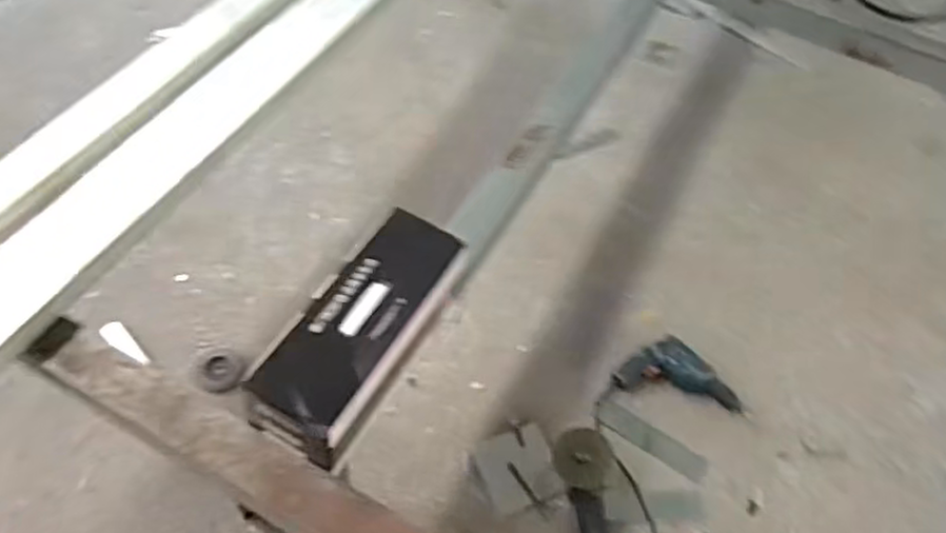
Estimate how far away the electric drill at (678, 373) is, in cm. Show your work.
Edge pixels: (611, 377), (742, 403)
True size ≈ 29.3 cm
Size in pixels = √((742 − 611)² + (403 − 377)²) = 134 px
Focal length ≈ 760 px
Distance from the camera = focal length × true size / size in pixels = 760 × 29.3 / 134 = 166.2 cm
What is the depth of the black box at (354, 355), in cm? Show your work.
Edge pixels: (421, 218), (279, 437)
True size ≈ 38.2 cm
Size in pixels = √((421 − 279)² + (437 − 218)²) = 261 px
Distance from the camera = focal length × true size / size in pixels = 760 × 38.2 / 261 = 111.2 cm
